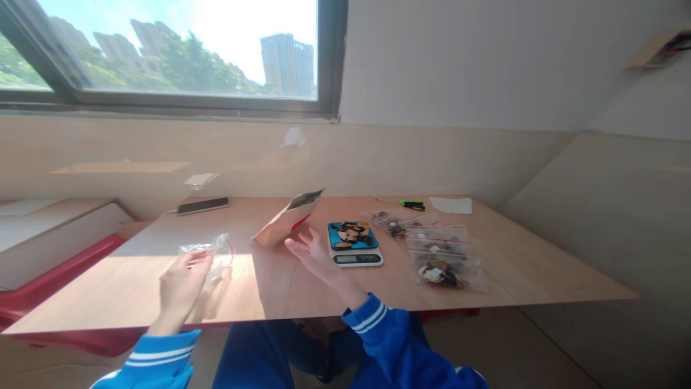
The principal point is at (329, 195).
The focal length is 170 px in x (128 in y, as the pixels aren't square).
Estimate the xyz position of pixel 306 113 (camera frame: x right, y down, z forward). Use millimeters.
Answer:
(-73, -341, 540)

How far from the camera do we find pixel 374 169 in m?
0.959

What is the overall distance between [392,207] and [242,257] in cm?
53.4

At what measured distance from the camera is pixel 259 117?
1.773ft

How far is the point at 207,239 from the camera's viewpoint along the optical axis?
19.43 inches

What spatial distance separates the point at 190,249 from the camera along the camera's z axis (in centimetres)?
38.9

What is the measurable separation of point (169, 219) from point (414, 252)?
2.419ft

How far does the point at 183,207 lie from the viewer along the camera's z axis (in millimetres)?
617

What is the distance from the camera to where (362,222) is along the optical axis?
1.758 feet

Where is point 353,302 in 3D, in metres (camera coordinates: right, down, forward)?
(0.036, 0.217, 0.263)

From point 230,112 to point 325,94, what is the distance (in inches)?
11.81

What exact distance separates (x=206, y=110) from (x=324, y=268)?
67.6 cm

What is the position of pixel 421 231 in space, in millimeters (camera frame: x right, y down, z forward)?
(256, 135, 484)

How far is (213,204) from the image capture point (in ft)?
2.150

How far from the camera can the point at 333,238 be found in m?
0.482

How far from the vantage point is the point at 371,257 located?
0.440 m
